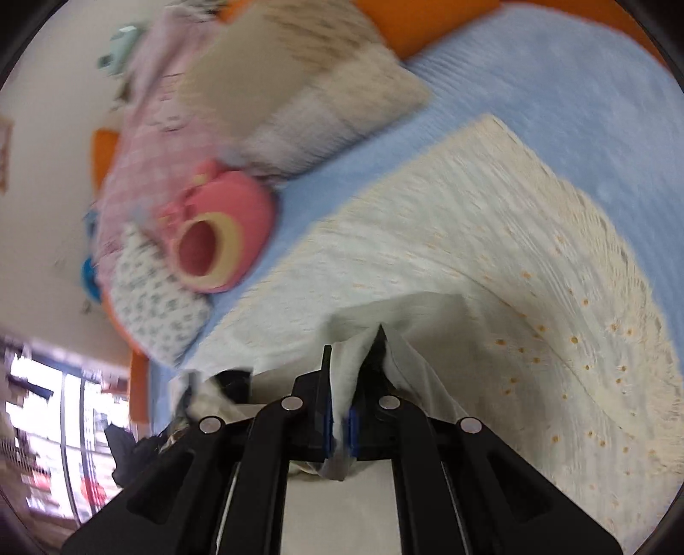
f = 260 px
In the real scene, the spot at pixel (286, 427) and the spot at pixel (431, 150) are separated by 0.364m, point to point.
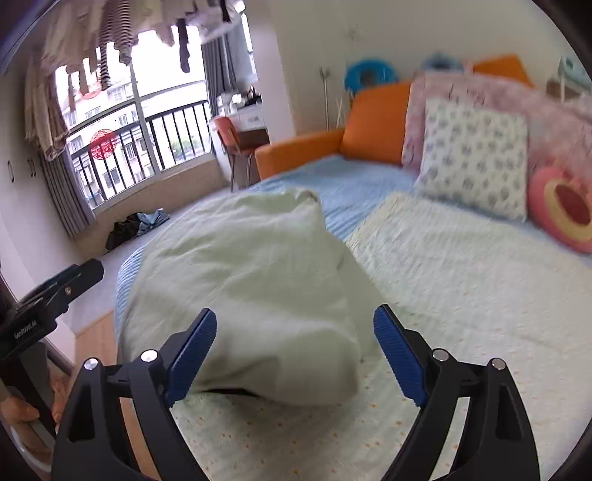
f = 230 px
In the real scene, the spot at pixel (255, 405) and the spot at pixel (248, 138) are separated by 2.072m, point to point.
